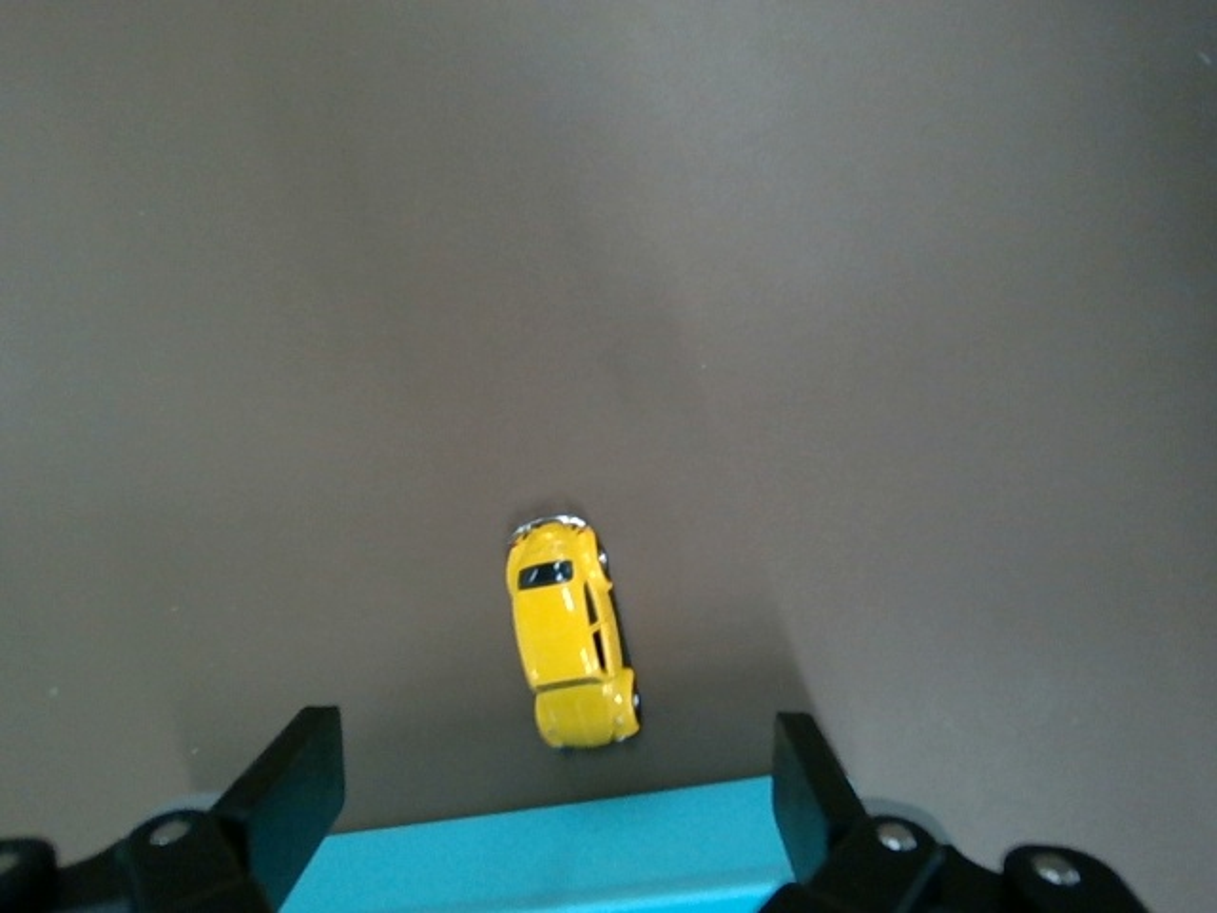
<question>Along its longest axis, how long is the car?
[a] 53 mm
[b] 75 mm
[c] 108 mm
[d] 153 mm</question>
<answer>c</answer>
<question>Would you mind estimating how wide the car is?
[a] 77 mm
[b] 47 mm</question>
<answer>b</answer>
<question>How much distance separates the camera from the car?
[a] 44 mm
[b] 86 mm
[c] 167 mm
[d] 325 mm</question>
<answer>d</answer>
